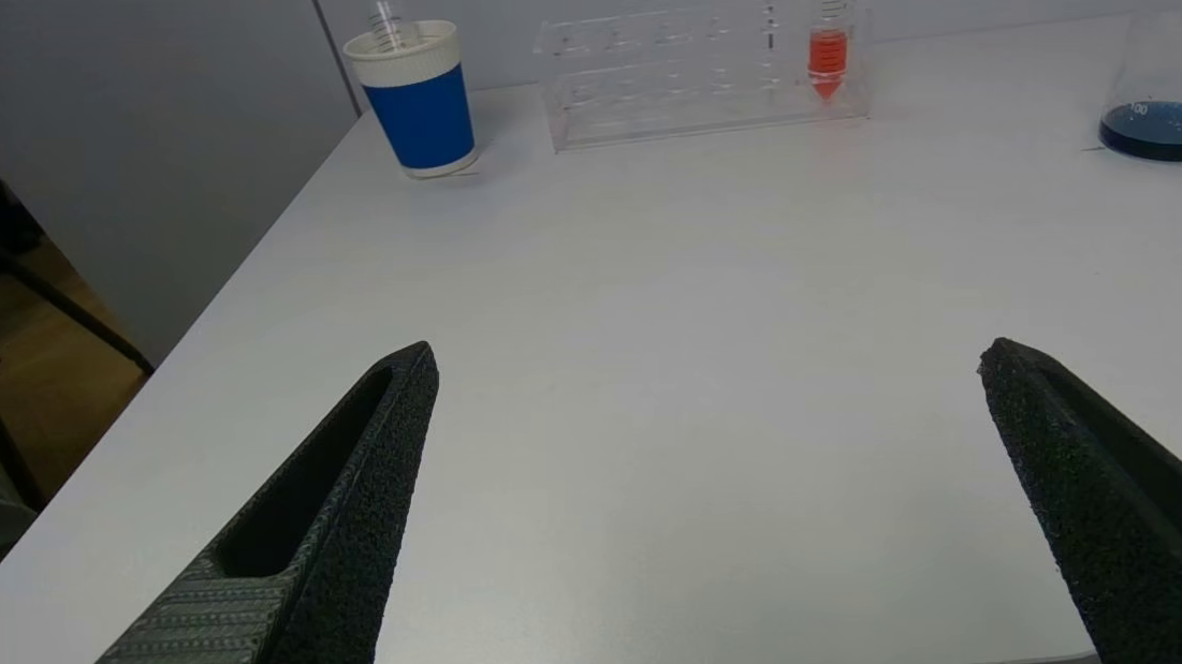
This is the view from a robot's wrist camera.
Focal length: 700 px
Could you tell me whether the blue-and-white paper cup at pixel (412,76) would fit into a gap 0.041 m wide? (Y/N) Answer: N.
